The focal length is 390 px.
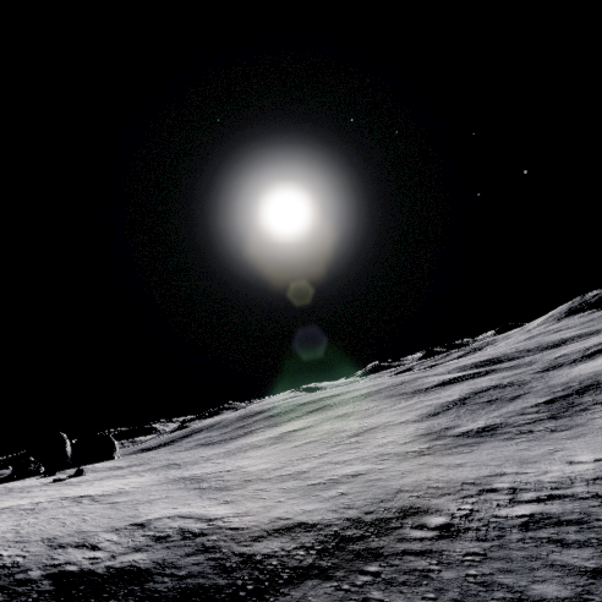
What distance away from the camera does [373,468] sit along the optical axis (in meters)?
27.7

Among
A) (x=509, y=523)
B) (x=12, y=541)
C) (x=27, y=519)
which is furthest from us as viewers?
(x=27, y=519)

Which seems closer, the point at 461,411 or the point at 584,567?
the point at 584,567

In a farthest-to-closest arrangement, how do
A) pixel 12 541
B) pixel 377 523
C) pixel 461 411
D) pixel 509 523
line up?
pixel 461 411 → pixel 12 541 → pixel 377 523 → pixel 509 523

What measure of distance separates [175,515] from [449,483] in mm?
17287

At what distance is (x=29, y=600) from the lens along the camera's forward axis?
16502 millimetres

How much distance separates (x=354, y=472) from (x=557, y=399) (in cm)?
2059

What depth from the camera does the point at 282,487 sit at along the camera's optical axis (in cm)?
2805

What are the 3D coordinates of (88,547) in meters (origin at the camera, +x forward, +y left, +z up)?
(21.18, 11.70, -13.75)

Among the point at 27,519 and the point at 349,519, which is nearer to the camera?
the point at 349,519

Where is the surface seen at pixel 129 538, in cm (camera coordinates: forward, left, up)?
(2193, 981, -1375)

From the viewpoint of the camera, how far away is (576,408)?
30324mm

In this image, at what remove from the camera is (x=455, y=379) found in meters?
68.9

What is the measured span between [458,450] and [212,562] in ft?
58.0

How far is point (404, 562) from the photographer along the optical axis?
14.6m

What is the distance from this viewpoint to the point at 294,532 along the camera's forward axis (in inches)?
766

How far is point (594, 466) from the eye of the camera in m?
18.4

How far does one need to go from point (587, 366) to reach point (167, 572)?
48.0 m

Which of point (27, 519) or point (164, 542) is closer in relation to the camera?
point (164, 542)

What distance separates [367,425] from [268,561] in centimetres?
3328

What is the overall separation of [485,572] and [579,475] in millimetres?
8674

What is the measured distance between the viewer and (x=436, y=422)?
3823 cm

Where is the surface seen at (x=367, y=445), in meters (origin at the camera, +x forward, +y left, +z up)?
(35.78, -6.22, -13.71)
